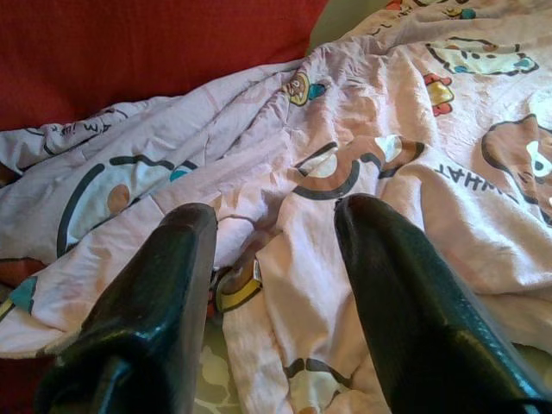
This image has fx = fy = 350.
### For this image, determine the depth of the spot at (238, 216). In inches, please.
roughly 13.1 in

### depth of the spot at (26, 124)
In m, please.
roughly 0.435 m

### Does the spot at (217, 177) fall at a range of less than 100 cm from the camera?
yep

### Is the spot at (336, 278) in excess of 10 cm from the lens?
yep

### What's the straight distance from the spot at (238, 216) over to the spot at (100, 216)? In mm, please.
roughly 183 mm

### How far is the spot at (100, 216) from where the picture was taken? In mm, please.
roughly 404 mm

